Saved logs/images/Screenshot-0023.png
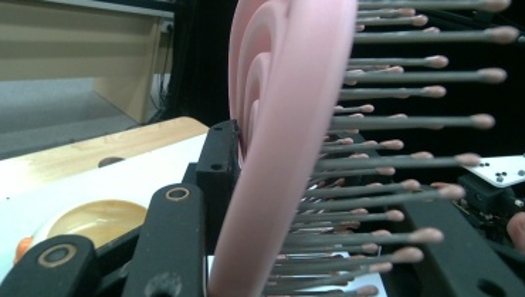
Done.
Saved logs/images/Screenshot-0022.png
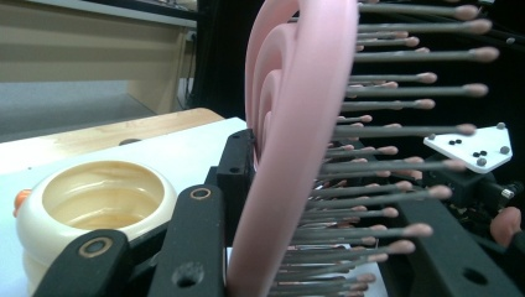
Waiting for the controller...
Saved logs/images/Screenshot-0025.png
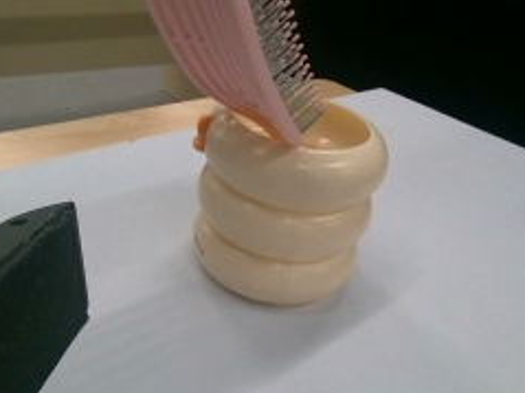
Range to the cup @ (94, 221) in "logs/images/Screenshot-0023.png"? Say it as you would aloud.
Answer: twenty-four centimetres
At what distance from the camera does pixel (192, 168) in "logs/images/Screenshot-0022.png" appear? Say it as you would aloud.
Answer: forty-two centimetres
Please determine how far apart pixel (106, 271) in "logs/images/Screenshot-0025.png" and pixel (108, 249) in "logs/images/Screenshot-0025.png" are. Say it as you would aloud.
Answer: two centimetres
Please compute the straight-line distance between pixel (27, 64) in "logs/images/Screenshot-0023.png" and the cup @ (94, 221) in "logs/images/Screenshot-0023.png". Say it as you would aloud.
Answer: one hundred forty-three centimetres
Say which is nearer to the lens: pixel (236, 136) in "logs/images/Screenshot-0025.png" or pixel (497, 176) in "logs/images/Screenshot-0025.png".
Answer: pixel (236, 136) in "logs/images/Screenshot-0025.png"
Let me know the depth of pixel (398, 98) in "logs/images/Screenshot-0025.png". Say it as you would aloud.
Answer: sixty-four centimetres
